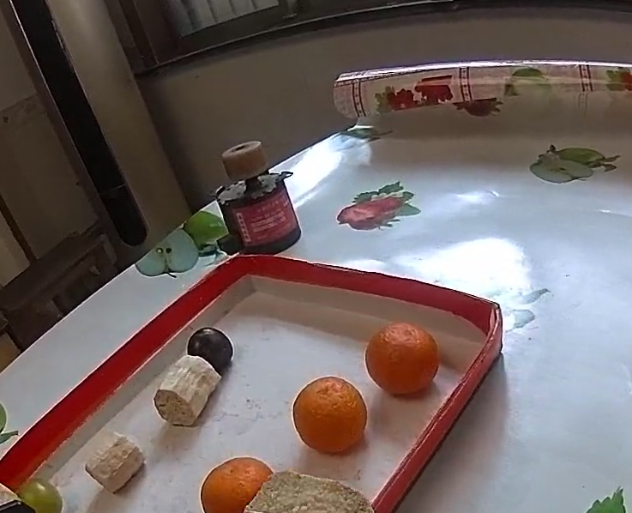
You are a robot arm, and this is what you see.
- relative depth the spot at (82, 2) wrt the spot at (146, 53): -0.35 metres
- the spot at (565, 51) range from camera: 1.13 metres
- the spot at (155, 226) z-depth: 2.05 metres
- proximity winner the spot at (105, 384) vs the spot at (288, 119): the spot at (105, 384)
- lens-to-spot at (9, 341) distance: 1.60 metres
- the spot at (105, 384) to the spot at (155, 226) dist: 1.82 metres
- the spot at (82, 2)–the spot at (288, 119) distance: 0.90 metres
